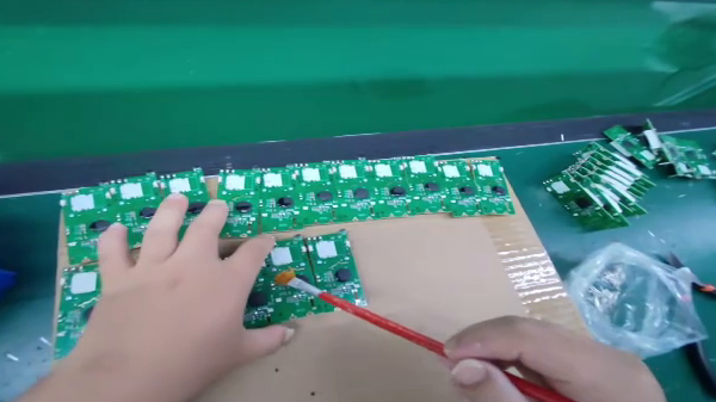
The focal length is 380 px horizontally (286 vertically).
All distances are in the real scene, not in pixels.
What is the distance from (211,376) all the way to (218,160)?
8.60 inches

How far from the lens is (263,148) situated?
330 millimetres

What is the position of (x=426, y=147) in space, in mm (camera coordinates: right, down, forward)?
(68, -73, 379)

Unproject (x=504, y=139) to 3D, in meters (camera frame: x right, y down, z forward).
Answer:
(0.157, -0.089, 0.408)

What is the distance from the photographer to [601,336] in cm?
30.7

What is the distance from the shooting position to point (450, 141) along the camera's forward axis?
0.39 meters

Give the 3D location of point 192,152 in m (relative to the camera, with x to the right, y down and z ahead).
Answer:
(-0.146, -0.057, 0.322)

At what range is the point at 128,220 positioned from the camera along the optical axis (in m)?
0.26

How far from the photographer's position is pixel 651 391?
0.469 feet

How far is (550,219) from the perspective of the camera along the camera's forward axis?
391 mm

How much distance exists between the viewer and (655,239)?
1.330 feet

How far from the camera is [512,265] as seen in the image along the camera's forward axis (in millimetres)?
318

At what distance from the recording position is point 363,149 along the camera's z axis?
0.36 meters
